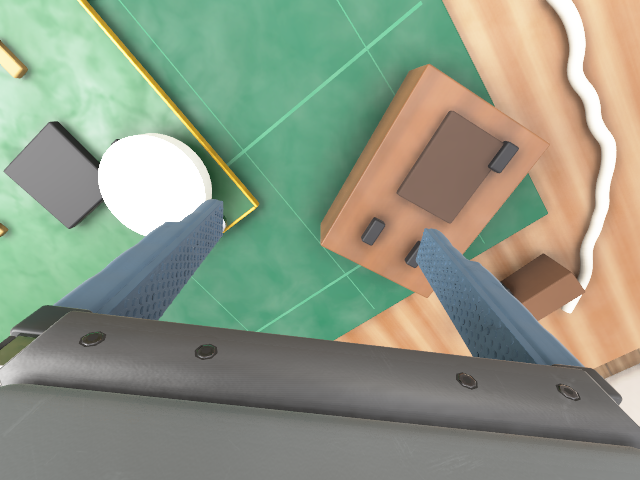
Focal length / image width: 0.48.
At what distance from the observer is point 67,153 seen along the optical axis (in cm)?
31.6

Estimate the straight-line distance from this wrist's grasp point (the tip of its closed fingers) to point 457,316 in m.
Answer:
0.10

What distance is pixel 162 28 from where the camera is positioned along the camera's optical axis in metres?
0.29

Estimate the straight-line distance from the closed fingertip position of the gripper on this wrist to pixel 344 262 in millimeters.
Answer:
185

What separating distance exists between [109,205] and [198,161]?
0.10 metres

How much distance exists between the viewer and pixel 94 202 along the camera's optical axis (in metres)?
0.34

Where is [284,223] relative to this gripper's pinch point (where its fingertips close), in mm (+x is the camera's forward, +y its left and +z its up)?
(160, 43, 14)

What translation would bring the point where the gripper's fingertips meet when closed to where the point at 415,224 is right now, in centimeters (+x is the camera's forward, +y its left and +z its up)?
(9.6, -8.9, 0.9)

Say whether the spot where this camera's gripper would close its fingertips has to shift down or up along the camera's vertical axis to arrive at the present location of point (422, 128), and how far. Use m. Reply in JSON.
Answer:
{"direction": "up", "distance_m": 0.089}

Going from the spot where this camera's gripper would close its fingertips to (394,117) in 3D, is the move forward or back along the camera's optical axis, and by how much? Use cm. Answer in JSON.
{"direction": "forward", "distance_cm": 6.4}

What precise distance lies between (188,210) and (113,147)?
0.273ft

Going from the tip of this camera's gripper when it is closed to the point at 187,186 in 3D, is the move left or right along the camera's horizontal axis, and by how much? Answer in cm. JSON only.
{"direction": "left", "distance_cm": 12.7}

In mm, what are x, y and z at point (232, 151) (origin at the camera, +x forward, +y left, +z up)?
(337, 92, 93)

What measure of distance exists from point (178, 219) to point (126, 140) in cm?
8.2

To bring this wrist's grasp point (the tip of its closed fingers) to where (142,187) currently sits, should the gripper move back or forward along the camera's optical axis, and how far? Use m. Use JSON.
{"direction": "forward", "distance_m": 0.095}

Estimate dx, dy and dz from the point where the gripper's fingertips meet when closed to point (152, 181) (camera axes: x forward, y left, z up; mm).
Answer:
(92, 160, 50)

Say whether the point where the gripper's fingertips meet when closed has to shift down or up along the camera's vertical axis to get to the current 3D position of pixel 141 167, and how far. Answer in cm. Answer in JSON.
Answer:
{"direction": "up", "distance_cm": 6.2}

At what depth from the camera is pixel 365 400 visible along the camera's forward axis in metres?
0.06

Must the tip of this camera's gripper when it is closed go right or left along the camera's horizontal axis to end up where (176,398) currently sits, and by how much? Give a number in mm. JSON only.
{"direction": "left", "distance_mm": 29}

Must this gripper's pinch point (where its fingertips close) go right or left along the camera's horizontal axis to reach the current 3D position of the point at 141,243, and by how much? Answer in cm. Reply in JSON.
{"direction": "left", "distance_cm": 7.6}
